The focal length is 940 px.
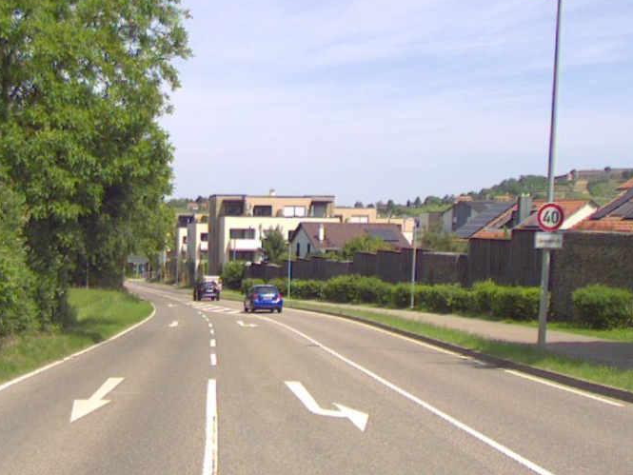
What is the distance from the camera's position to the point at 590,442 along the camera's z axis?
10.1m

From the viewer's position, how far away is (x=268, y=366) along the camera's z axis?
17139 millimetres

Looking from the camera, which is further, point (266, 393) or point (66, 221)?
point (66, 221)

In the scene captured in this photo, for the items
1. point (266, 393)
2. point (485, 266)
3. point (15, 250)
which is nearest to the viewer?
point (266, 393)

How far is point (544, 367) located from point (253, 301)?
33451mm

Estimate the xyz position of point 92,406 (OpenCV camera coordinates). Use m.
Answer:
(-2.62, 1.91, 10.76)

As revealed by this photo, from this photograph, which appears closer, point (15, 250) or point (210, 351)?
point (15, 250)

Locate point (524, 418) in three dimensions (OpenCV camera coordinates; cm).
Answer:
(238, 208, 1182)

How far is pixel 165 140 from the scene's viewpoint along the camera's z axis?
23.0m

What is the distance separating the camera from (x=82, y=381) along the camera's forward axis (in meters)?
13.7

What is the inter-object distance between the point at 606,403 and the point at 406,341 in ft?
42.3

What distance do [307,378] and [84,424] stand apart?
6234 millimetres

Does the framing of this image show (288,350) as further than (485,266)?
No

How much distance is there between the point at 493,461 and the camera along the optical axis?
8639 mm

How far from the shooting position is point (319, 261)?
267 feet

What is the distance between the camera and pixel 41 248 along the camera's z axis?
20.9 meters

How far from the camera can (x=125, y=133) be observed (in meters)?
22.7

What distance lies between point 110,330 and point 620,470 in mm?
21135

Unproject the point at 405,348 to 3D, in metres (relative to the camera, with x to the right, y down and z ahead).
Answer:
(2.03, 2.62, 23.73)

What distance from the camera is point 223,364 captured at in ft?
57.4

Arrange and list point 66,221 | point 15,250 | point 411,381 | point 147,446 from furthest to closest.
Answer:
point 66,221 → point 15,250 → point 411,381 → point 147,446

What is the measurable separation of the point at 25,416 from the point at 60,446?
1.99 meters

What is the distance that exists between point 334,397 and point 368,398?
452 millimetres
